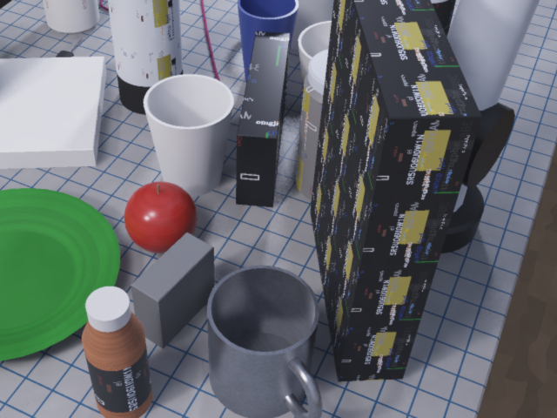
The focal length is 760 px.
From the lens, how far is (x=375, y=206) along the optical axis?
0.48 meters

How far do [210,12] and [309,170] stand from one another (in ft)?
1.25

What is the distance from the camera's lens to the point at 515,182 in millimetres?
815

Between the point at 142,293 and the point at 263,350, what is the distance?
4.57 inches

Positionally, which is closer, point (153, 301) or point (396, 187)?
point (396, 187)

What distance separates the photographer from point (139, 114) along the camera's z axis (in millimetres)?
867

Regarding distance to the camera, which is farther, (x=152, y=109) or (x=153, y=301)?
(x=152, y=109)

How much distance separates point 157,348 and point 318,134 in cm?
24.0

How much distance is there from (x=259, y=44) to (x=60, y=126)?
0.23 meters

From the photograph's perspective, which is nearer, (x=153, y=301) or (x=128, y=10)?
(x=153, y=301)

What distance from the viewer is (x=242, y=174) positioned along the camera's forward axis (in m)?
0.74

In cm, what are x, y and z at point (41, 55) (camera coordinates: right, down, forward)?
(-29.8, -19.3, 94.1)

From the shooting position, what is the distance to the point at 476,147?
639mm

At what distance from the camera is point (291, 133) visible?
2.805 feet

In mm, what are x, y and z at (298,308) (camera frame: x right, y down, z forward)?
(16, 80, 612)

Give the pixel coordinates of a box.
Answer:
(385, 177)

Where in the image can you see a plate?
[2,274]

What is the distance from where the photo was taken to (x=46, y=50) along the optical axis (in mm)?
950

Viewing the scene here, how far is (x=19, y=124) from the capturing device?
80.7 cm
